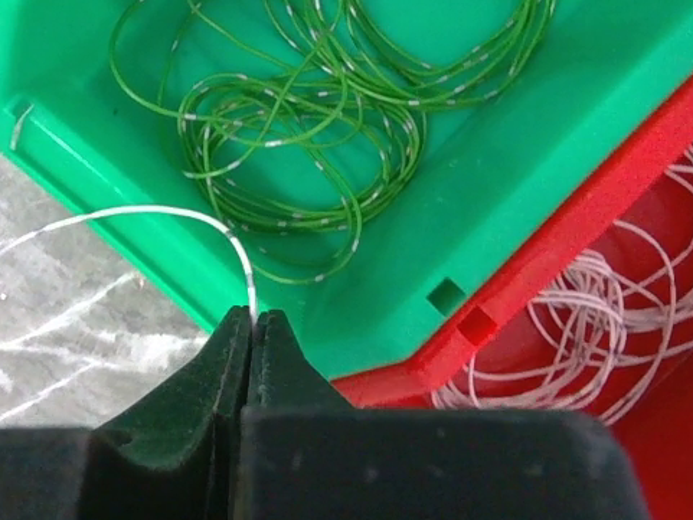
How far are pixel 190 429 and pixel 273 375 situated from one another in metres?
0.02

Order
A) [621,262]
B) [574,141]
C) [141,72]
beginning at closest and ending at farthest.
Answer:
[574,141], [141,72], [621,262]

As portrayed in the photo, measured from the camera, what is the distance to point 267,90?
19.5cm

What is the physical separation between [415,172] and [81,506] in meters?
0.19

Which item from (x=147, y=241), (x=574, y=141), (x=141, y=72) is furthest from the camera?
(x=141, y=72)

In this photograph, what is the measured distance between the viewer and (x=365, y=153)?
20.8cm

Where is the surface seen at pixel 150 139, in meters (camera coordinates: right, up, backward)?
(-0.060, 0.037, -0.186)

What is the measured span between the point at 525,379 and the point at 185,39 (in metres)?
0.17

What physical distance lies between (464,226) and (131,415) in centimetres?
9.1

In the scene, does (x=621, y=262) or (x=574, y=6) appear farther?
(x=621, y=262)

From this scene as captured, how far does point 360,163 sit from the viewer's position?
20.9cm

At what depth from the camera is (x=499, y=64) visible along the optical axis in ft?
0.68

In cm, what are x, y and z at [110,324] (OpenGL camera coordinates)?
(-8.2, -2.3, -21.0)

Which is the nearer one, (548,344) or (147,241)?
(147,241)

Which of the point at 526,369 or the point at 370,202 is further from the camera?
the point at 526,369

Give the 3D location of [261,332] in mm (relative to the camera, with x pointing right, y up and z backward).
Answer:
(-17, -14, -125)

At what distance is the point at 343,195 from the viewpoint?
0.21m

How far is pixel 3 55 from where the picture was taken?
0.13 metres

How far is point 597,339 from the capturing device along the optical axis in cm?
23.1

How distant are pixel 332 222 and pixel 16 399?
127mm

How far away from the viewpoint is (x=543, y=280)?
0.476 feet

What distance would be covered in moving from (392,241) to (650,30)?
8.0cm

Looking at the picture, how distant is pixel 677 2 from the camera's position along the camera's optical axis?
14.9 cm
